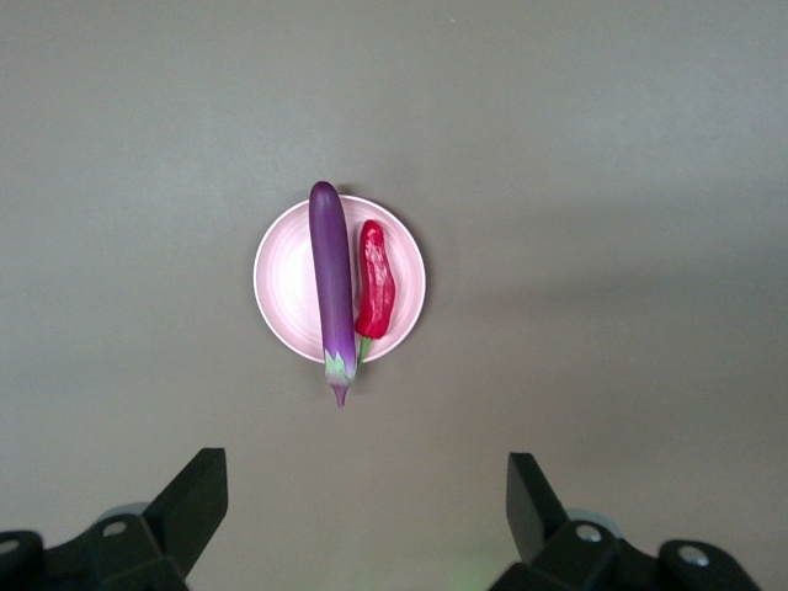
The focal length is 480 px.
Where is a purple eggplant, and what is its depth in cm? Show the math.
Location: (326, 216)
Edges: (323, 181), (346, 391)
Size in pixels = sqrt((346 - 323)^2 + (391 - 181)^2) = 211 px
Real size: about 23.3 cm
Distance = focal length * real size / size in pixels = 480 * 23.3 / 211 = 53.0 cm
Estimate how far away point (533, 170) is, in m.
0.539
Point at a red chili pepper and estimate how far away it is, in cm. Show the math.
Location: (378, 289)
Edges: (374, 338), (379, 224)
Size in pixels = sqrt((379 - 374)^2 + (338 - 224)^2) = 114 px
Real size: about 12.8 cm
Distance = focal length * real size / size in pixels = 480 * 12.8 / 114 = 53.9 cm
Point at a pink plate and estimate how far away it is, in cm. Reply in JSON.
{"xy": [286, 289], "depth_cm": 56.8}
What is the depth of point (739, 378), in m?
0.584
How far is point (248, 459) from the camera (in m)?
0.630
